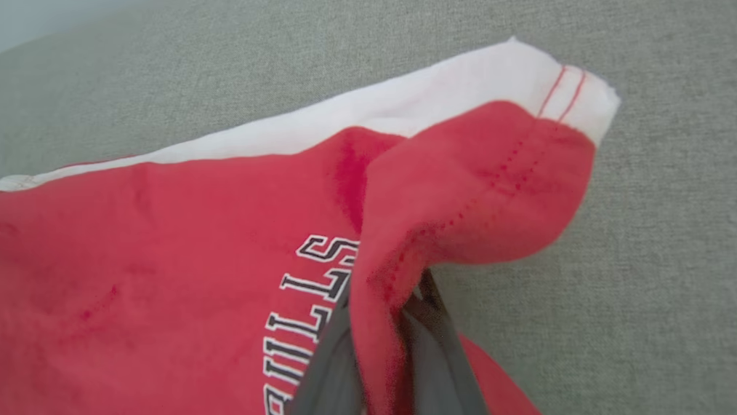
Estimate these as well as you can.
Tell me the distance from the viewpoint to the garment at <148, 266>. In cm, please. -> 18.2 centimeters
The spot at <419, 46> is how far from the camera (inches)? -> 7.3 inches
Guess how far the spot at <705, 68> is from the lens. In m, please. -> 0.133 meters
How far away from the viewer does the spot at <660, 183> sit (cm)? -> 12.7 centimeters
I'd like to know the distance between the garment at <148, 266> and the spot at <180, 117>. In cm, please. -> 10.4 centimeters
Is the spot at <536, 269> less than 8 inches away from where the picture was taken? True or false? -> True
